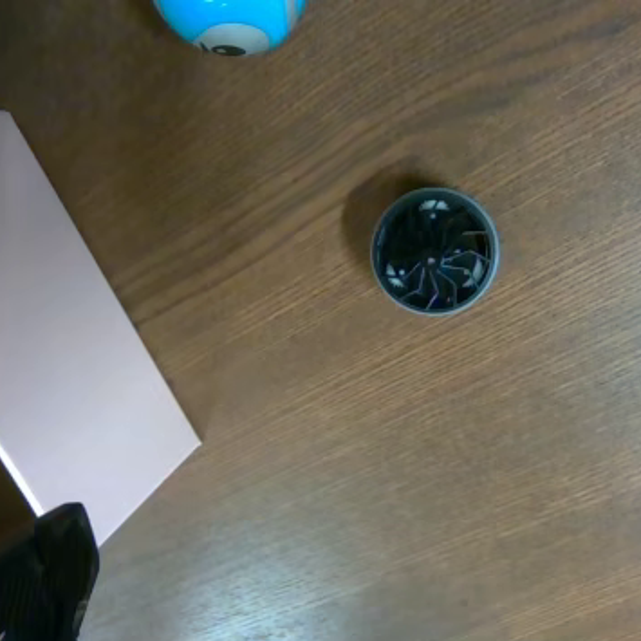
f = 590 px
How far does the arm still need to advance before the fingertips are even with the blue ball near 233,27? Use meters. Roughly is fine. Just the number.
0.16

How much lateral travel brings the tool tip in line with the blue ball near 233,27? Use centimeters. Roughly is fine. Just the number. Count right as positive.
-5

